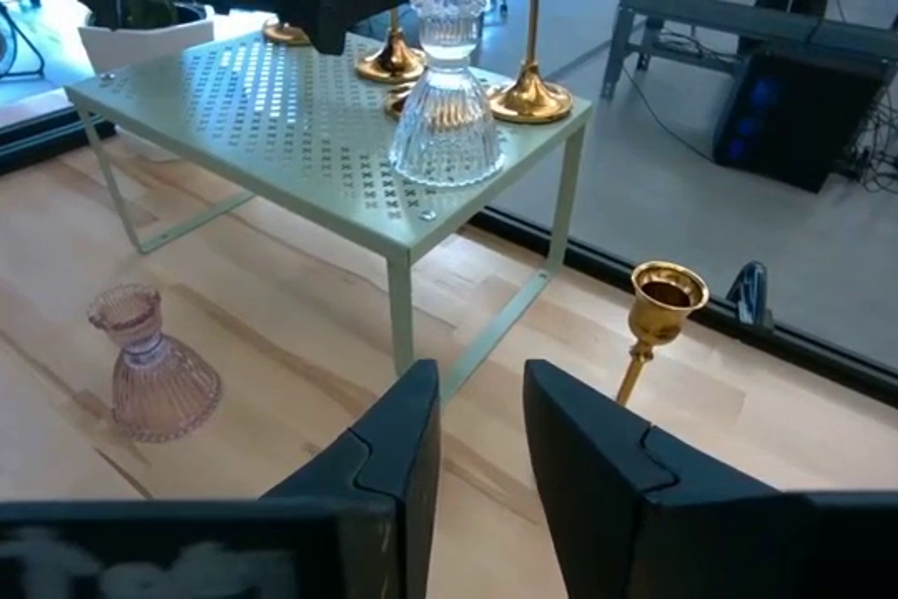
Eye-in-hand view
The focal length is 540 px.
1. How far must the fingertips go to be at the short gold candle stick holder @ 534,102?
12.2 in
